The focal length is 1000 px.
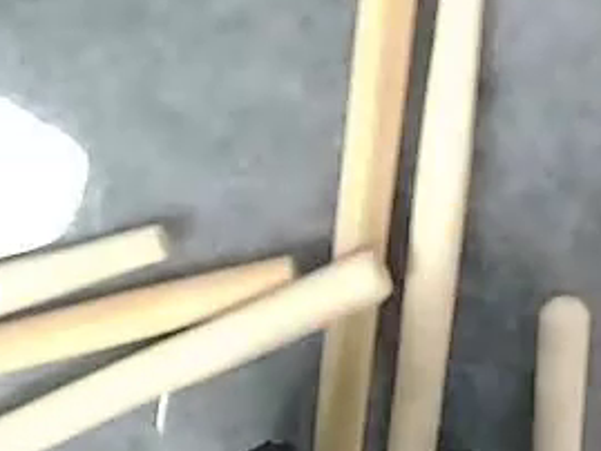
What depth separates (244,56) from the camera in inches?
4.24

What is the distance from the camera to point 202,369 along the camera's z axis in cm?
11.4

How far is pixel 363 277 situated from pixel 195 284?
1.9 cm

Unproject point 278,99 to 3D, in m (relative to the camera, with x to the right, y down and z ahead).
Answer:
(-0.002, -0.013, 0.109)

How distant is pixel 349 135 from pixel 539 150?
0.067 feet

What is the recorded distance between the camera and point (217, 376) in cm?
11.7

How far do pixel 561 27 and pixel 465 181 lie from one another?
0.019 metres

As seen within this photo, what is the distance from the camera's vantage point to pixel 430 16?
0.348 ft

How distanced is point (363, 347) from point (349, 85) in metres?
0.029

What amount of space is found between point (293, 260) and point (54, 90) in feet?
0.101

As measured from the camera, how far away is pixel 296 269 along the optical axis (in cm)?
11.3

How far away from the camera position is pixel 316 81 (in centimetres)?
10.8

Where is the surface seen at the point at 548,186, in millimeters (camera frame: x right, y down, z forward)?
(27, -4, 109)

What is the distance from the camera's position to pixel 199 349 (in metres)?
0.113

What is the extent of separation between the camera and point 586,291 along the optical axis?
0.111 m

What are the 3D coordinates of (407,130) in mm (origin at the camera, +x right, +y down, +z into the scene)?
(12, -10, 110)

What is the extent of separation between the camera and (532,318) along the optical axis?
113mm
